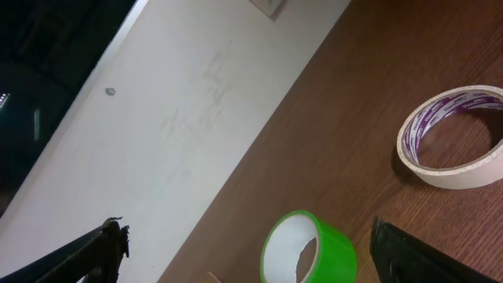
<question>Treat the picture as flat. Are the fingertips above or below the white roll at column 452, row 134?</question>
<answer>In the picture, the fingertips are below the white roll at column 452, row 134.</answer>
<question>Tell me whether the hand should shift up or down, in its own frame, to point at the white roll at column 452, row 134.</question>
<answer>Go down.</answer>
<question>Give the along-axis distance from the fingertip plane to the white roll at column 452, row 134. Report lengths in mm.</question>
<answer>150 mm or so.</answer>
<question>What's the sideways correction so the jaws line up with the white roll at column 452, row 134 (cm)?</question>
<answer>Best guess: 19.1 cm to the right.</answer>
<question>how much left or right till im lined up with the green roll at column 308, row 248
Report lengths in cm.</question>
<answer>Probably 7.1 cm to the right.</answer>
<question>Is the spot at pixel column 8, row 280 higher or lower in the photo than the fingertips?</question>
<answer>The spot at pixel column 8, row 280 is lower in the photo.</answer>
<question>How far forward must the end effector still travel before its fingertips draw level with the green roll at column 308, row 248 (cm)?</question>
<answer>I'd say 15.4 cm.</answer>
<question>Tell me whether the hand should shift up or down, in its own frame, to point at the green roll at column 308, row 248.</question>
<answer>Move down.</answer>
